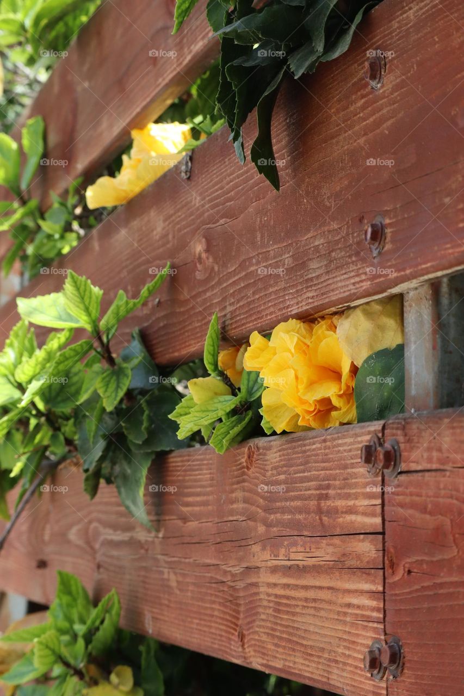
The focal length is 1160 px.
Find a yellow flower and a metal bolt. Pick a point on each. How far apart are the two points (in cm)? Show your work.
Yellow flower: at (304, 375), depth ≈ 81.7 cm
Metal bolt: at (376, 235), depth ≈ 75.6 cm
Difference across the image ≈ 10.3 cm
Depth difference = 81.7 − 75.6 = 6.1 cm
Straight-line distance = √(difference across the image² + depth difference²) = √(10.3² + 6.1²) = 12.0 cm
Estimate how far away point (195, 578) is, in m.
0.98
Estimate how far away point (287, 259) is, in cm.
85.3
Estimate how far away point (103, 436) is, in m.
1.09
